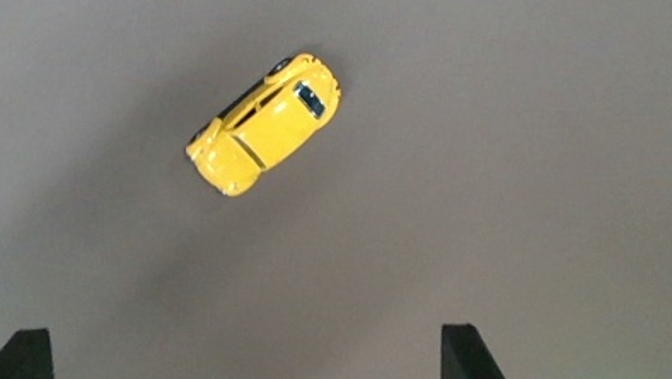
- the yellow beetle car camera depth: 41.7 cm.
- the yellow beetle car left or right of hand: Right.
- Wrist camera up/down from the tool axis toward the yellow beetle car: Up.
